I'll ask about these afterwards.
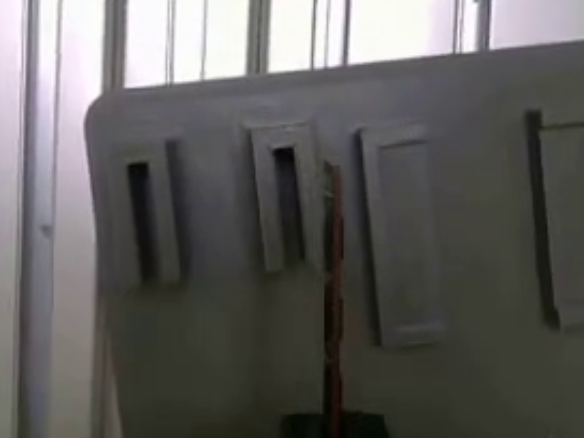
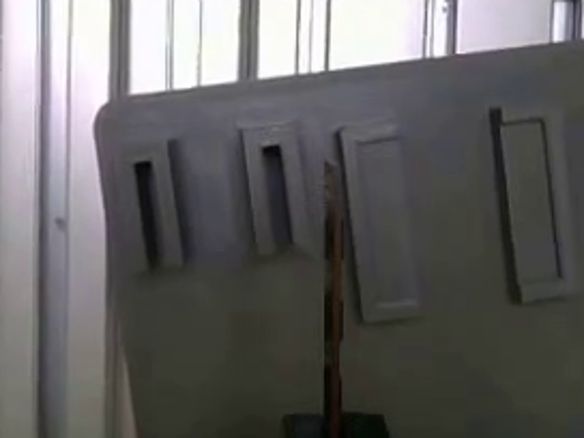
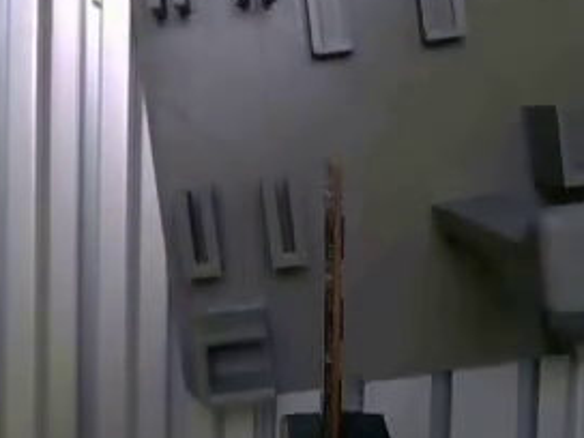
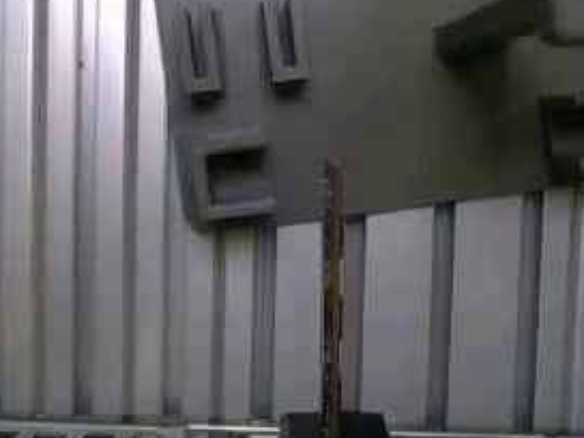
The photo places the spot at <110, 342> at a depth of 0.372 metres.
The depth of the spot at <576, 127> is 0.359 metres.
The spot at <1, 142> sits 0.360 metres from the camera.
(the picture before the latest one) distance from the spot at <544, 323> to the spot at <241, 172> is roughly 0.147 metres
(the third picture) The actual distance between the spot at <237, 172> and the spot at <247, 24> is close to 0.063 metres.
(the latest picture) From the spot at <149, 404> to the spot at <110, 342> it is 0.033 metres.
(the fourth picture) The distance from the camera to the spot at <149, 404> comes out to 0.377 metres.
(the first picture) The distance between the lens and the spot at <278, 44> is 0.232 metres.
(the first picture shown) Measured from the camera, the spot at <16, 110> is 0.230 metres away.
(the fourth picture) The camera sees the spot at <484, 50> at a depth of 0.337 metres.
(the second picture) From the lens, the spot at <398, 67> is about 0.255 metres away.
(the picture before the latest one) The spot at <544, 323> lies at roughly 0.376 metres from the camera.
